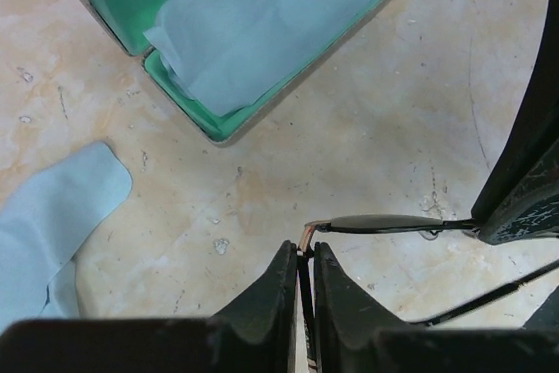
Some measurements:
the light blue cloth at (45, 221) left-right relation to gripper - left
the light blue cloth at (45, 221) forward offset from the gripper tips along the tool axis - 3.5 centimeters
